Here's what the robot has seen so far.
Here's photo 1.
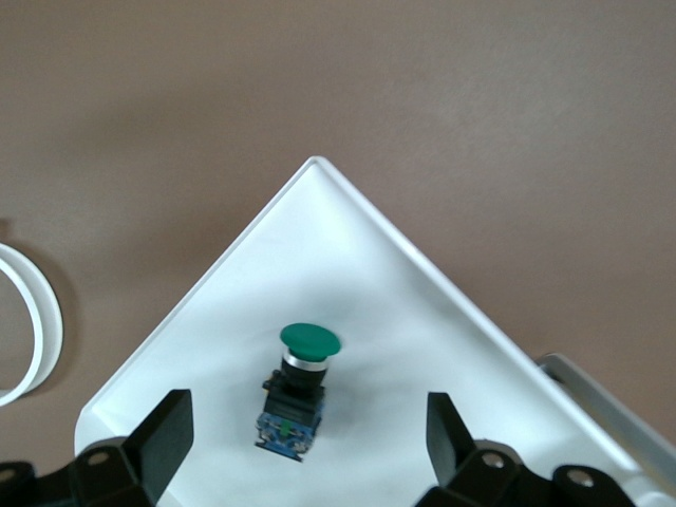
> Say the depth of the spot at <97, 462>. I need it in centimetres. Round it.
10 cm
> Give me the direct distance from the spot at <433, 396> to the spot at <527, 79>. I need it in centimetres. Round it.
27 cm
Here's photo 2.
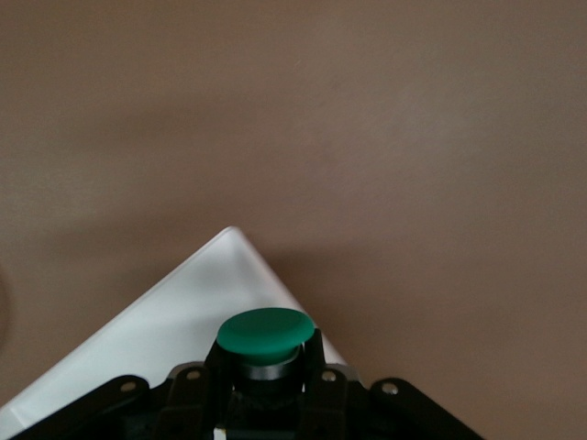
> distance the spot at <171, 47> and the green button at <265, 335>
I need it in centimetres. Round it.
32 cm
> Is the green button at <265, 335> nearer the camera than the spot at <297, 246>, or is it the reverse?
the green button at <265, 335>
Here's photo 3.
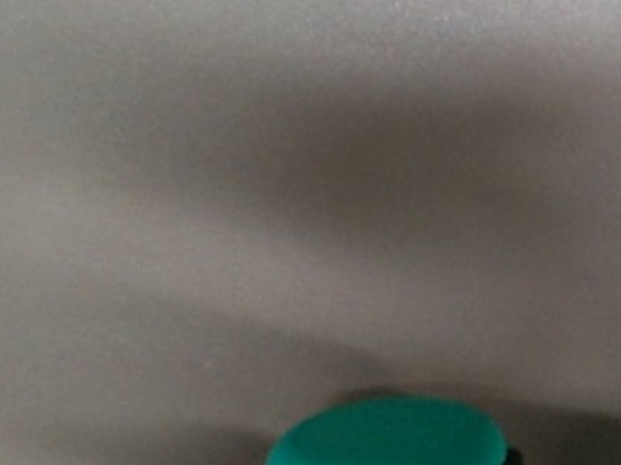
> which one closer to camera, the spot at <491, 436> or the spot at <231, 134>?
the spot at <491, 436>
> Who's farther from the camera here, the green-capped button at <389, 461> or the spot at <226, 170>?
the spot at <226, 170>
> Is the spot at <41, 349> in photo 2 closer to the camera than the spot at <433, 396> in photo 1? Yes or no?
no
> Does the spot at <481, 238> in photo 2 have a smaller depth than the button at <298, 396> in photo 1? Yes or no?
no
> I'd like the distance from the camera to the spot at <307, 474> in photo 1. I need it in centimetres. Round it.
29 cm
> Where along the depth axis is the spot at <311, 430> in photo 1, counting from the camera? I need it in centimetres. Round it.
25 cm
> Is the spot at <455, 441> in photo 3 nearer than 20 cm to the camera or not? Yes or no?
yes
